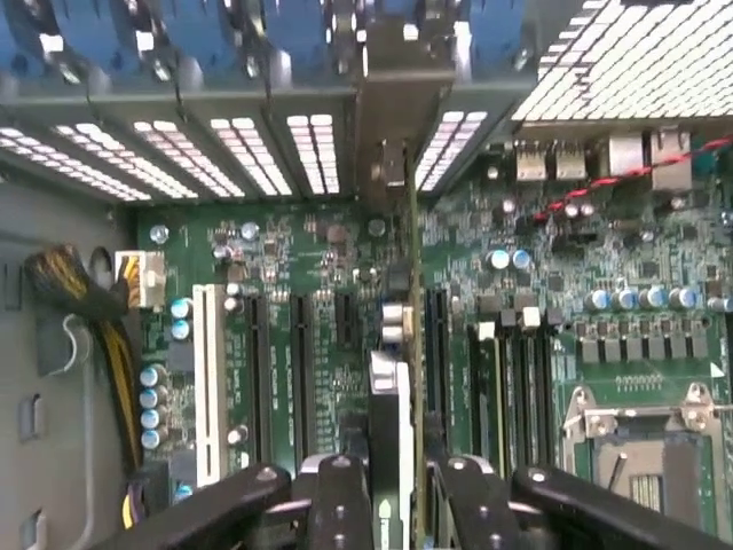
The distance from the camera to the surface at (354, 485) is 9.3 cm.
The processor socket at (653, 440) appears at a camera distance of 20.8 cm.
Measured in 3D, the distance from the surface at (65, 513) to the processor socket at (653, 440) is 24.8 cm.
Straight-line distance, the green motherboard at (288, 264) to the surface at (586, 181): 14.7 cm.
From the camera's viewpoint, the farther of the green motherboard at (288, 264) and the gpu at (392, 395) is the green motherboard.
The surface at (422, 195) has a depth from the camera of 21.3 cm.
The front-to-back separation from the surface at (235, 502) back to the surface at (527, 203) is 13.0 cm.
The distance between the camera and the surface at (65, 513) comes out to 16.2 cm.
